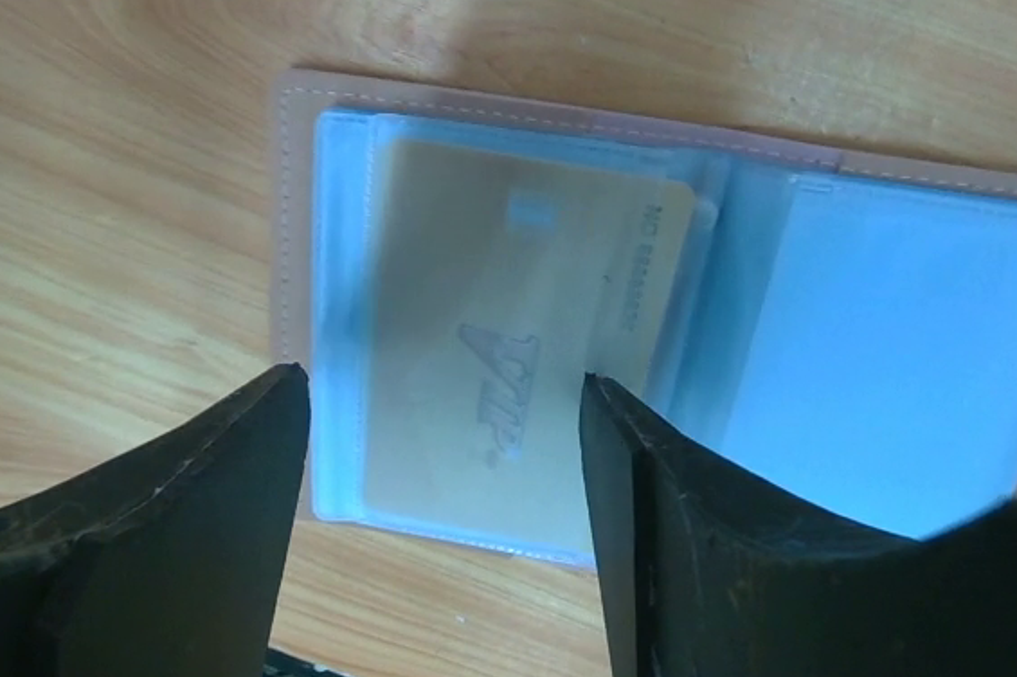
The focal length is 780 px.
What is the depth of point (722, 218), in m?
0.136
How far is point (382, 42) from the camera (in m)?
0.139
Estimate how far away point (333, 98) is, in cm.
14.4
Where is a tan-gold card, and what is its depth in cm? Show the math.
Location: (524, 243)
Endpoints: (374, 329), (646, 371)
Apparent size = sqrt((646 - 374)^2 + (371 - 329)^2) = 275 px
Actual size ≈ 5.4 cm
Depth = focal length * actual size / apparent size = 780 * 5.4 / 275 = 15.3 cm
